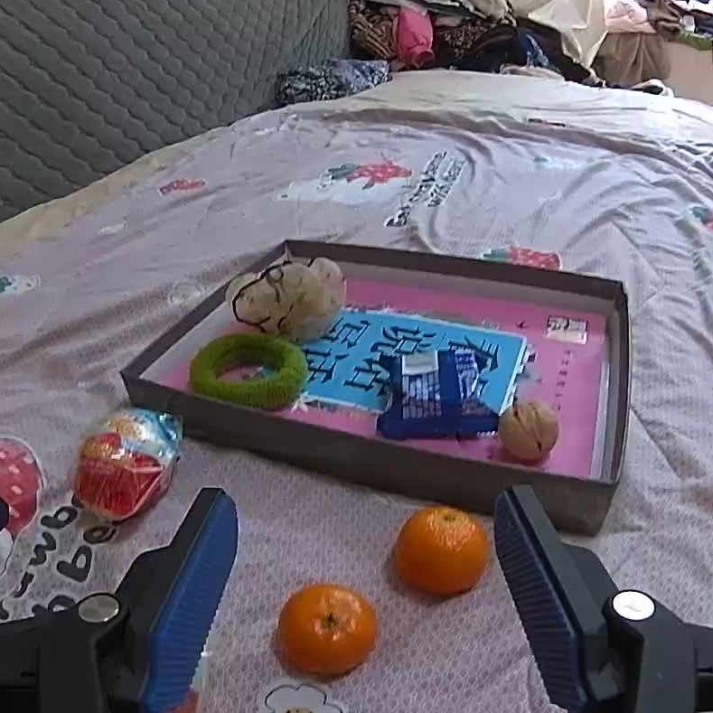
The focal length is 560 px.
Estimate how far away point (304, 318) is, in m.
0.401
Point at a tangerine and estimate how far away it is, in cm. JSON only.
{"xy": [443, 548], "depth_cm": 22.4}
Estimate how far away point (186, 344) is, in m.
0.397
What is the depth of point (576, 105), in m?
1.191
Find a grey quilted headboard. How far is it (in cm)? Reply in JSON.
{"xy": [5, 46], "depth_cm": 67.6}
